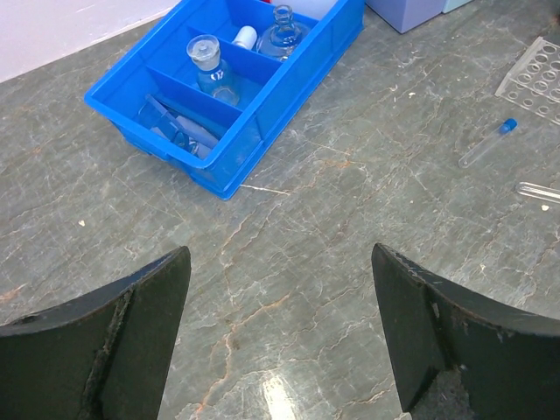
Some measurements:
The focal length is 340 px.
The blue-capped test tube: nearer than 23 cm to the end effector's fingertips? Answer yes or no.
no
